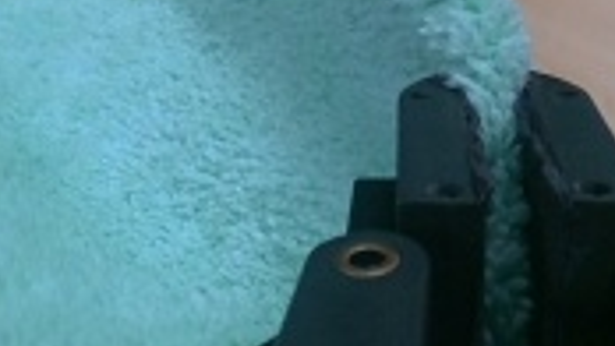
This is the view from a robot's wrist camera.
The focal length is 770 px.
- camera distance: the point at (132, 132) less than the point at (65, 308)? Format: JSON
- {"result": false}
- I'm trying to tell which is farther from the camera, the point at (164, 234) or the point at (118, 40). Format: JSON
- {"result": "point at (118, 40)"}
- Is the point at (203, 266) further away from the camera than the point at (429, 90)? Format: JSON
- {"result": true}
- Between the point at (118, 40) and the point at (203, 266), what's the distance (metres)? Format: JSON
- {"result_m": 0.075}
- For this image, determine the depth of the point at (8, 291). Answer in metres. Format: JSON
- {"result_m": 0.161}
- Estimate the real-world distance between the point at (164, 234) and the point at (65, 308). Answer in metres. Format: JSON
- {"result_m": 0.024}
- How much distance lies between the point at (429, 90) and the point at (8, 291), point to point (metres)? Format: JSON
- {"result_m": 0.098}
